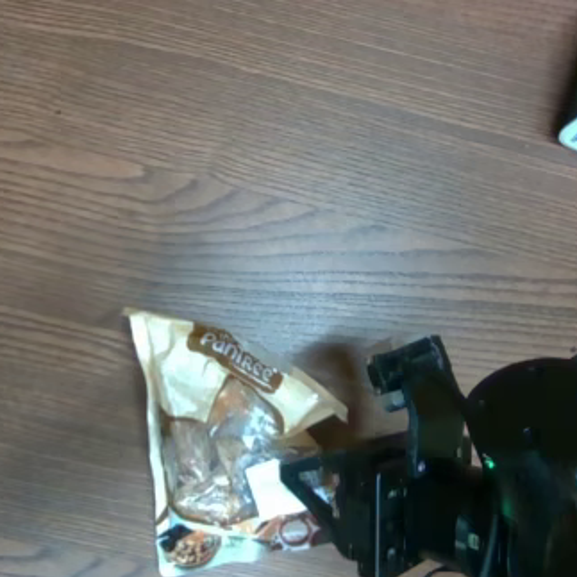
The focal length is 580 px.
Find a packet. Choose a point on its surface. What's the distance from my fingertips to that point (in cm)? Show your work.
Where the fingertips would meet: pixel (229, 528), depth: about 9.5 cm
Packet: pixel (234, 404), depth: about 40.0 cm
Ahead = object depth - fingertip depth = 40.0 - 9.5 = 30.5 cm
Right of the fingertips: about 0.0 cm
Down from the fingertips: about 2.2 cm
Distance = sqrt(ahead^2 + right^2 + down^2) = sqrt(30.5^2 + 0.0^2 + 2.2^2) = 30.6 cm
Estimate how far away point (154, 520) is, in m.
0.42
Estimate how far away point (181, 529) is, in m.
0.41
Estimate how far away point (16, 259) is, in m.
0.42
